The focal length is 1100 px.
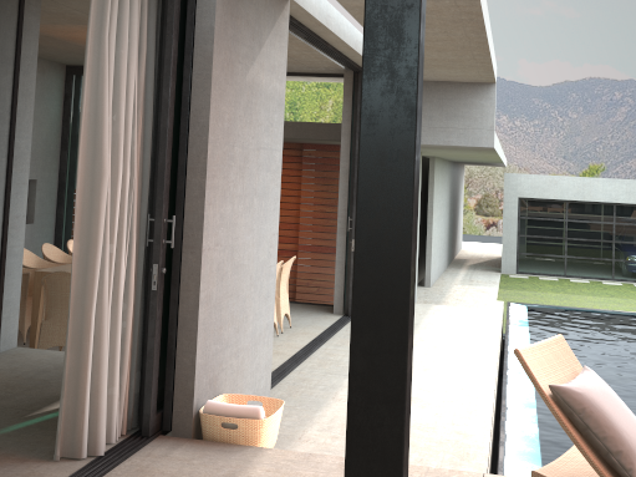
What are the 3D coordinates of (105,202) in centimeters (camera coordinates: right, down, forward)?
(-115, -19, 595)

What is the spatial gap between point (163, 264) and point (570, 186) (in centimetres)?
2576

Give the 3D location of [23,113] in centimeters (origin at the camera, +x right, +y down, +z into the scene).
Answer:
(-243, -101, 889)

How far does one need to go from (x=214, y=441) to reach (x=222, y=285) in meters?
0.98

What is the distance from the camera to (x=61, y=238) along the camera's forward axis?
53.6ft

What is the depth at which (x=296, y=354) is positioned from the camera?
11596mm

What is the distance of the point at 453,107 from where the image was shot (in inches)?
626

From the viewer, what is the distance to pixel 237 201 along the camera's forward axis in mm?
7382

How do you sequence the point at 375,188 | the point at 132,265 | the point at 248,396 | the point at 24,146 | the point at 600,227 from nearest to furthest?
the point at 375,188, the point at 132,265, the point at 248,396, the point at 24,146, the point at 600,227

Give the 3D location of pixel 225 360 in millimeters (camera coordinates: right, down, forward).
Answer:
(-606, 785, 7375)

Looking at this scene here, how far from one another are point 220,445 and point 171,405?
387mm

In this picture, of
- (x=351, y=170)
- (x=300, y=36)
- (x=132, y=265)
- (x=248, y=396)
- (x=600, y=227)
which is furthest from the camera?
(x=600, y=227)

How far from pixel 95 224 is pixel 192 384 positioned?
1.26 m

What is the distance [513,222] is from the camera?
31376 millimetres

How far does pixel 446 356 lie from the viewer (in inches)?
480

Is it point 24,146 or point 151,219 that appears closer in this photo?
point 151,219

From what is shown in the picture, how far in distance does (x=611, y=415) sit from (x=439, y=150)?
1392cm

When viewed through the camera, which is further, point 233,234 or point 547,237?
point 547,237

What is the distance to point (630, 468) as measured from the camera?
5214mm

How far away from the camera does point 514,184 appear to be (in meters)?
31.3

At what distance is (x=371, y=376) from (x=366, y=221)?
0.32m

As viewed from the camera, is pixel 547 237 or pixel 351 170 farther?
pixel 547 237

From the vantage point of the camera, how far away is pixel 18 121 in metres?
8.81
